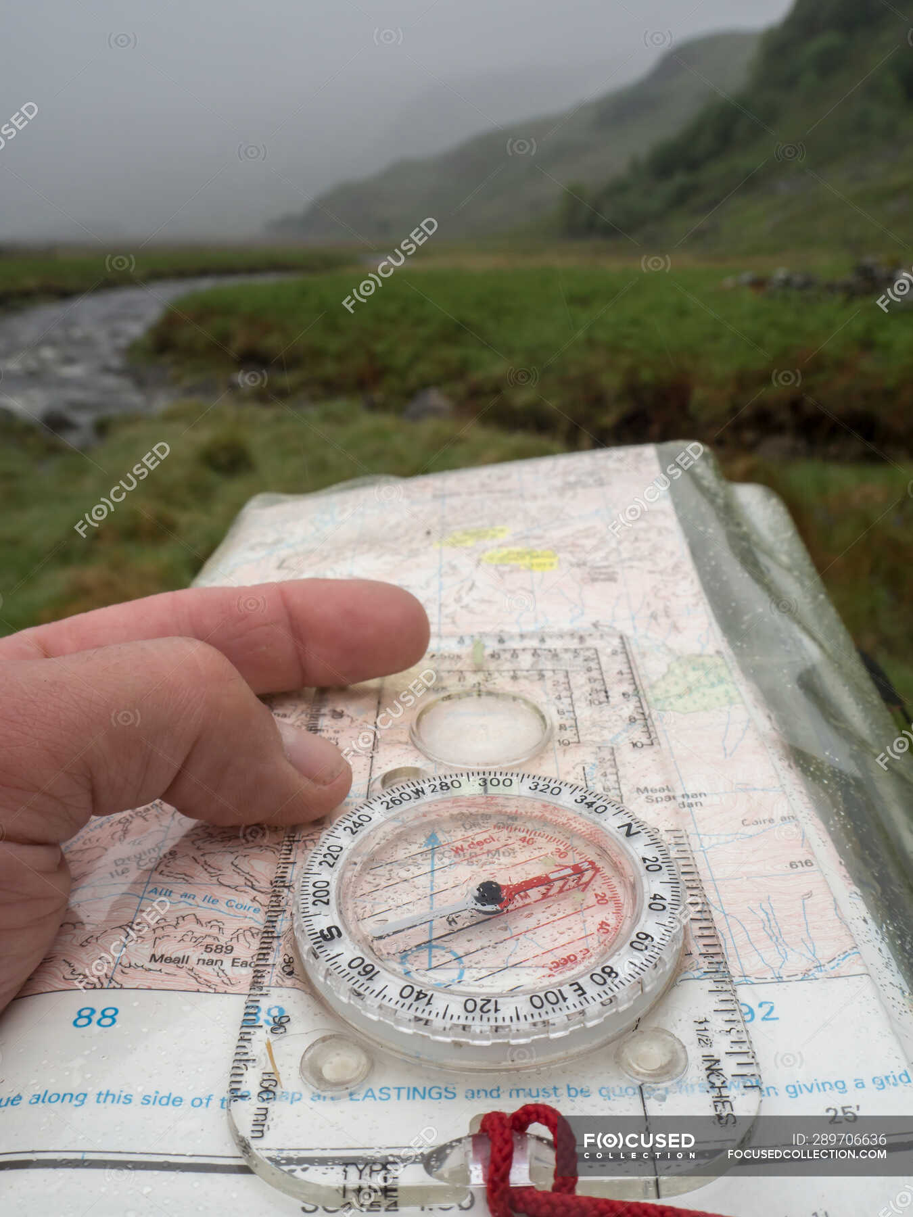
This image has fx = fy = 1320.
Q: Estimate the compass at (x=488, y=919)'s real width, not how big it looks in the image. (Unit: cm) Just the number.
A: 4.9
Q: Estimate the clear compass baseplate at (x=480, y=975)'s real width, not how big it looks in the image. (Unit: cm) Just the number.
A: 5.9
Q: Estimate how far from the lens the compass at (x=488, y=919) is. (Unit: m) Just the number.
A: 0.168
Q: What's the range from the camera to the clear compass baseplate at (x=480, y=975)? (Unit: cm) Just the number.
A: 15.9
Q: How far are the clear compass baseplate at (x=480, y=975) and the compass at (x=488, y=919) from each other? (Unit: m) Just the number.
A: 0.010
